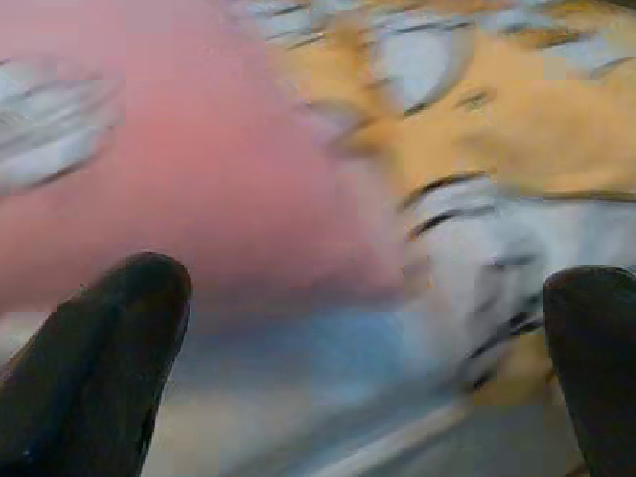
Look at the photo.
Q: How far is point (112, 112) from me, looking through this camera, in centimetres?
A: about 28.2cm
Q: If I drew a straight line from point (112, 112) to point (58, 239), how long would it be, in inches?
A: about 2.8in
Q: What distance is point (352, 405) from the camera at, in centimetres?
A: about 35.1cm
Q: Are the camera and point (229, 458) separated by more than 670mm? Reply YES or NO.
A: NO
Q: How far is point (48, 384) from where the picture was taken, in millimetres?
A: about 63mm
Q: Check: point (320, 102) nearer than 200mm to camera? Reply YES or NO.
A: NO
